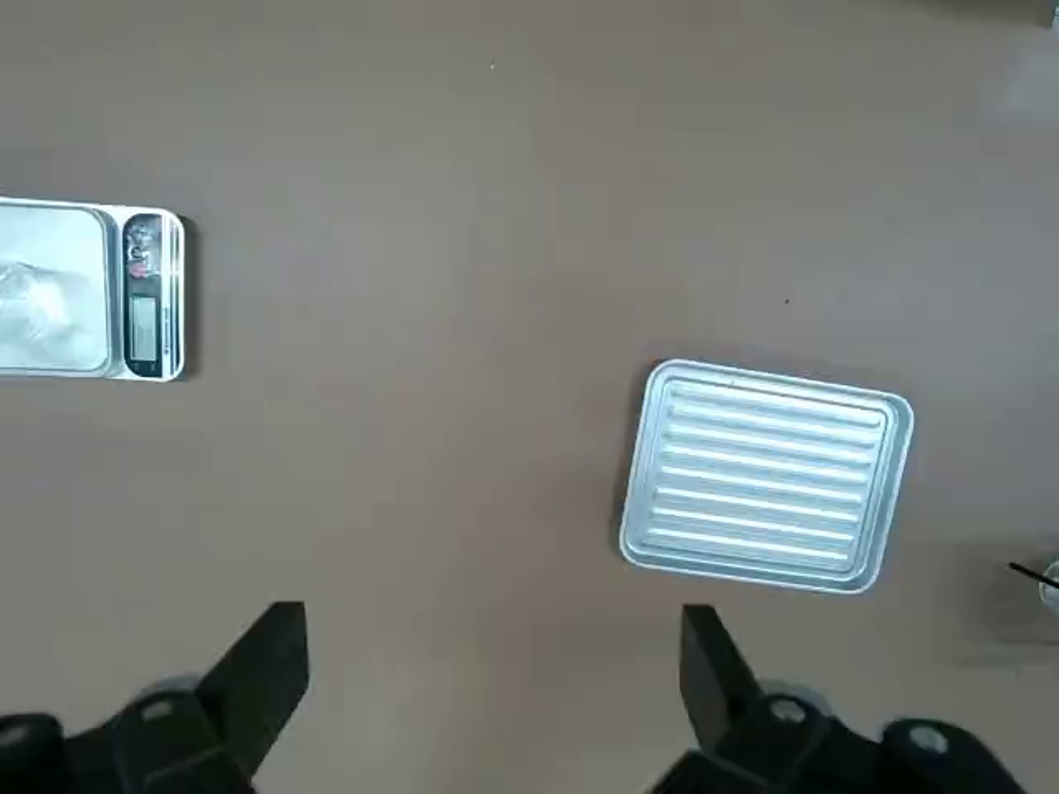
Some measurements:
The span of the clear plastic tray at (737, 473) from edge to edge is 0.258 m.
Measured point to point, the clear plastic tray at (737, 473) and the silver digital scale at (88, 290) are 0.604 m apart.
